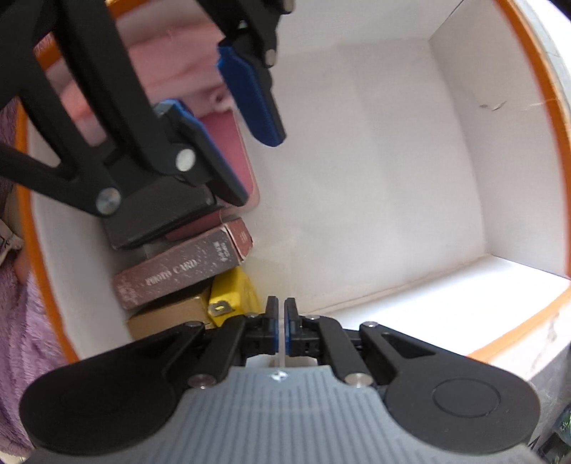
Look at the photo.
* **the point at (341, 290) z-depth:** 20 cm
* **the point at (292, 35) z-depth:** 17 cm
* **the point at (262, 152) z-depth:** 19 cm
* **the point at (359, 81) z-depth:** 18 cm
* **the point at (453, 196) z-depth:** 18 cm
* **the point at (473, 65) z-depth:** 13 cm
